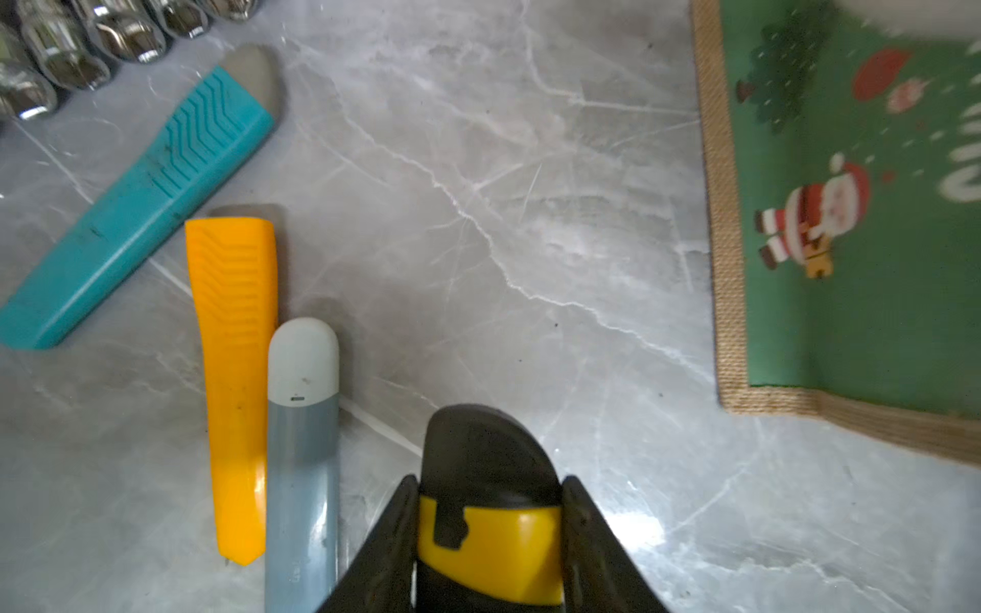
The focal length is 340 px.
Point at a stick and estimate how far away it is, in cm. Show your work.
Position in the image: (303, 424)
Endpoints: (267, 465), (339, 465)
Size in pixels = 339 - 267 = 72 px
Real size: about 2.9 cm
Distance = focal length * real size / size in pixels = 340 * 2.9 / 72 = 13.7 cm
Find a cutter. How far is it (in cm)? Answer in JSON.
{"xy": [143, 207], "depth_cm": 14.7}
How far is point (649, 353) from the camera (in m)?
0.181
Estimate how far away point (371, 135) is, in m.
0.175
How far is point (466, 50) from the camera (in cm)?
18.6
